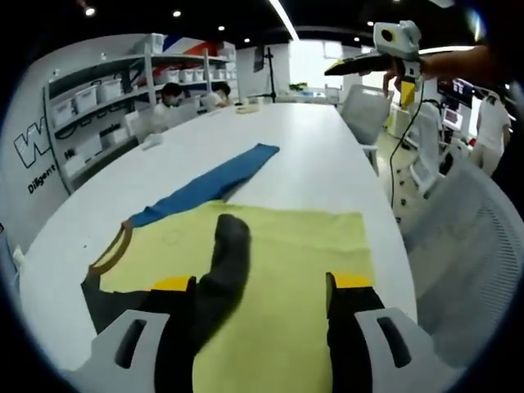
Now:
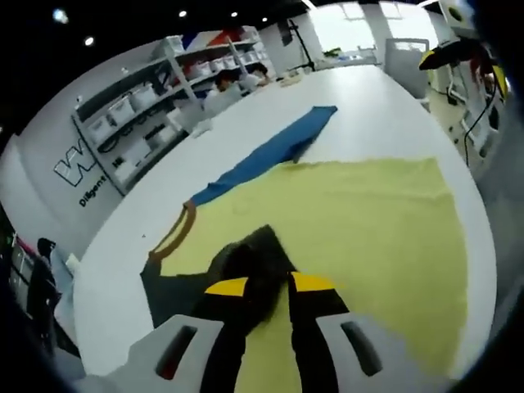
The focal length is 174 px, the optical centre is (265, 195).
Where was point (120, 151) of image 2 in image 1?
[74, 141]
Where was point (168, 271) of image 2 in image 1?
[106, 287]
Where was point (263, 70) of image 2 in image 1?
[226, 91]
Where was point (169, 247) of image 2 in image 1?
[106, 264]
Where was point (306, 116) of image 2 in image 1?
[247, 153]
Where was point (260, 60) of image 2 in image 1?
[227, 80]
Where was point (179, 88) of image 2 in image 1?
[144, 90]
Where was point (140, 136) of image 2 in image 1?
[96, 131]
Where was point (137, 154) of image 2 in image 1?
[88, 150]
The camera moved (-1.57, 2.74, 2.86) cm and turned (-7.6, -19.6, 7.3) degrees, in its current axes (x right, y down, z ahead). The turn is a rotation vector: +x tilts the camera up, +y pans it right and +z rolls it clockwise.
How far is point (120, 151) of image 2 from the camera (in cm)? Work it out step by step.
Match in image 1: (74, 141)
Lens distortion: too large to triangulate
Depth by eye ≈ 171.2 cm
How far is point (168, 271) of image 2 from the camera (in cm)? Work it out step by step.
Match in image 1: (106, 287)
Lens distortion: too large to triangulate
Depth by eye ≈ 20.9 cm
